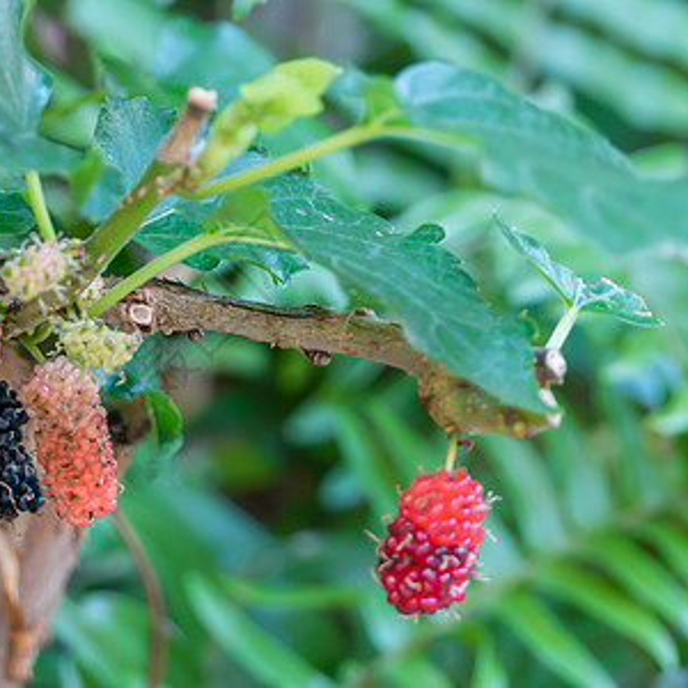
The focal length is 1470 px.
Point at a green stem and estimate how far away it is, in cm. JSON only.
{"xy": [319, 152], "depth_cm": 18.9}
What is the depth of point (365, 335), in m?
0.216
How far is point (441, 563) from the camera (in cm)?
21.6
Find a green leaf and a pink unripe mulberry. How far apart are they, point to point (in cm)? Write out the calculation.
Green leaf: pixel (588, 175), depth ≈ 17.9 cm
Pink unripe mulberry: pixel (72, 441), depth ≈ 21.2 cm
Offset across the image ≈ 7.4 cm
Depth offset = 21.2 - 17.9 = 3.3 cm
Total distance = √(offset across the image² + depth offset²) = √(7.4² + 3.3²) = 8.1 cm
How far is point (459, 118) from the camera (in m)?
0.186
